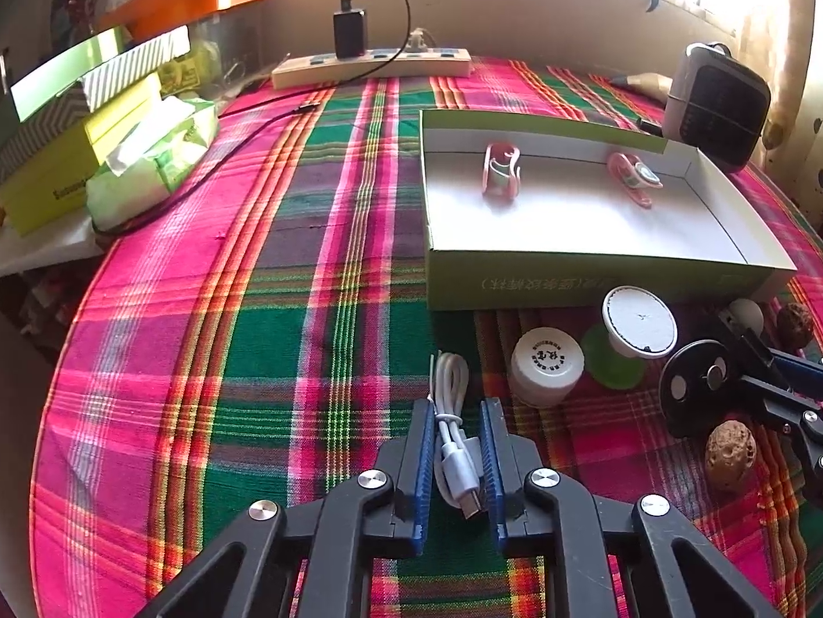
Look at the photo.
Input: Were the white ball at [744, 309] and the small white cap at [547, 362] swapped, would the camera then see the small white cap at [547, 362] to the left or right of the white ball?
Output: Right
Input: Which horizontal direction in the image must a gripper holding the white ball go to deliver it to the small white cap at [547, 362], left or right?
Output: Left
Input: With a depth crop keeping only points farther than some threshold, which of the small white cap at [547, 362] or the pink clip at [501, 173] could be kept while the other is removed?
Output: The pink clip
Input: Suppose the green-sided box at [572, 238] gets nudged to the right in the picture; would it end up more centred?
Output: No
